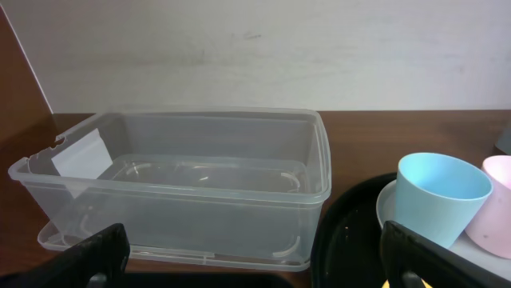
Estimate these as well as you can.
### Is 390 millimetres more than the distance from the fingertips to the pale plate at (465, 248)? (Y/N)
Y

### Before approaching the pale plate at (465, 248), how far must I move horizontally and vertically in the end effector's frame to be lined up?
right 228 millimetres and down 150 millimetres

